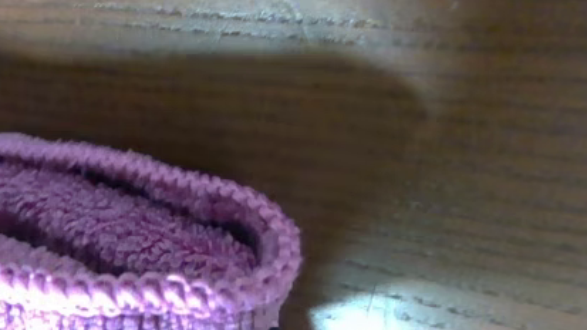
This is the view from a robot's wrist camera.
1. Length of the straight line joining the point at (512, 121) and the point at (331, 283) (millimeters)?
45mm
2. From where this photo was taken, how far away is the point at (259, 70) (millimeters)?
79mm
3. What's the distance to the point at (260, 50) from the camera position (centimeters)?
7.7cm
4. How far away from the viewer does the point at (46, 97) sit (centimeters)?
9.5cm
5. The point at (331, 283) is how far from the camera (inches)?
3.7in
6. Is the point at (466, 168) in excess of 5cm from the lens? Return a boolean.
true
